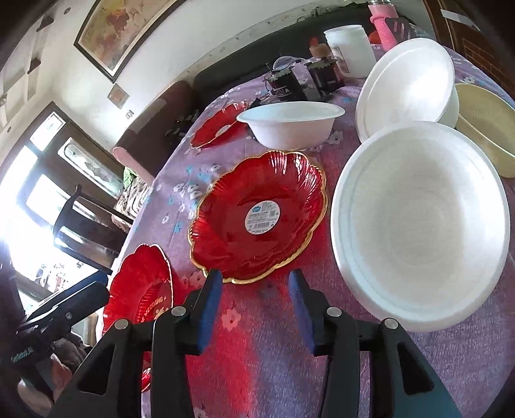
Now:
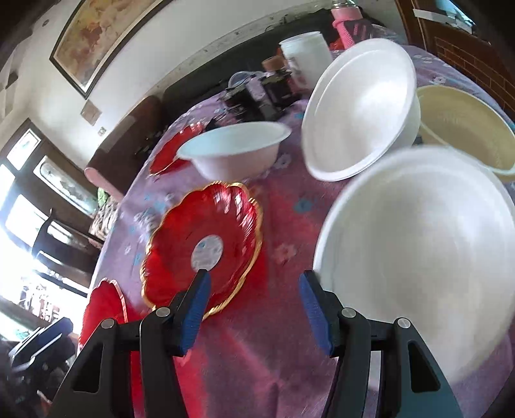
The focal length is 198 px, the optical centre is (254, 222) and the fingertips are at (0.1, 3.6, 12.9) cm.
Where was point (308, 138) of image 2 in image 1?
[361, 118]
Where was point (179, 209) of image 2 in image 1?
[232, 175]
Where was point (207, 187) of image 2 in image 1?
[264, 154]
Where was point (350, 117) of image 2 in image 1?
[397, 103]
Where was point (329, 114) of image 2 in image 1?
[380, 99]
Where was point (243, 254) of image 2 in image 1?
[305, 215]
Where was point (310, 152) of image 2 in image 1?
[363, 130]
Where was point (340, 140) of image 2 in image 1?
[388, 123]
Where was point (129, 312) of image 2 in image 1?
[174, 275]
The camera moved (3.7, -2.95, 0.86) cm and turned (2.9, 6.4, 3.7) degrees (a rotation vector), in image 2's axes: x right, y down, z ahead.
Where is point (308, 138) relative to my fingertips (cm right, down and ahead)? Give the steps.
Same point in image 1: (361, 118)
Lens distortion: too large to triangulate
Estimated depth ≈ 20.0 cm
Right of the camera ≈ 6.1 cm
Down from the camera ≈ -9.3 cm
Offset = (right, down, depth) - fingertips = (6.1, -9.3, 20.0) - (0.1, 3.6, 12.9) = (6.0, -12.9, 7.1) cm
Between the fingers? no
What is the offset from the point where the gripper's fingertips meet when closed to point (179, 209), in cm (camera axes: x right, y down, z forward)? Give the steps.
Same point in image 1: (232, 175)
Lens distortion: too large to triangulate
Estimated depth ≈ 24.9 cm
Right of the camera ≈ -9.8 cm
Down from the camera ≈ -1.7 cm
Offset = (right, down, depth) - fingertips = (-9.8, -1.7, 24.9) - (0.1, 3.6, 12.9) = (-9.9, -5.3, 12.0) cm
Between the fingers? no
